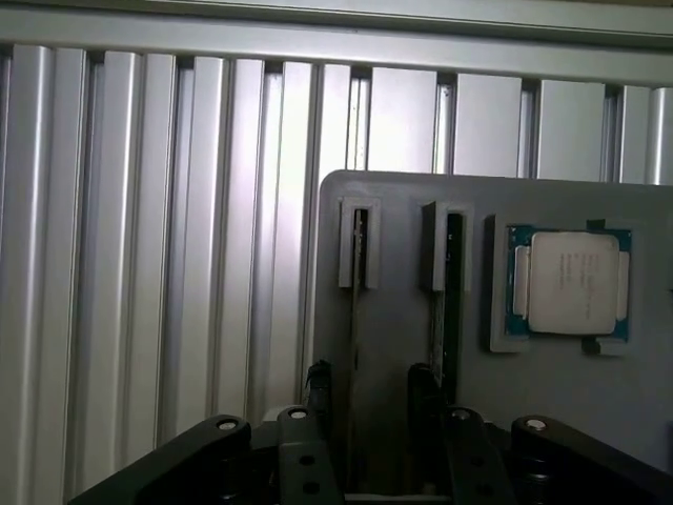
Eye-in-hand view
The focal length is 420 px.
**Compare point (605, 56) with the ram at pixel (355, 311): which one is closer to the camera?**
That's the ram at pixel (355, 311).

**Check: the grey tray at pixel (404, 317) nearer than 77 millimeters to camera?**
No.

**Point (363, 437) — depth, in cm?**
About 18.0 centimeters.

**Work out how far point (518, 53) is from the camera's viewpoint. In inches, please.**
Close to 7.6 inches.

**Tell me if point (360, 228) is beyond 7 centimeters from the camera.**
Yes.

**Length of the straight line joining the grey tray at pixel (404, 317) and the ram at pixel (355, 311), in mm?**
I get 32 millimeters.

